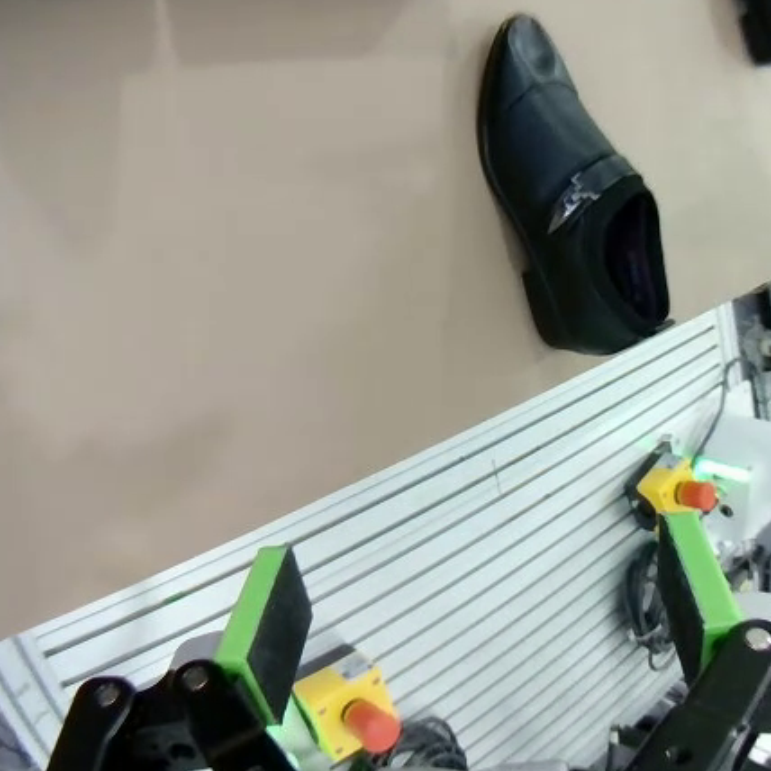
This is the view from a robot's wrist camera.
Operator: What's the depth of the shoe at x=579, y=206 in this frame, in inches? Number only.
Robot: 17
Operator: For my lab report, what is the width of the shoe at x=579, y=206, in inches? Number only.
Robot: 4
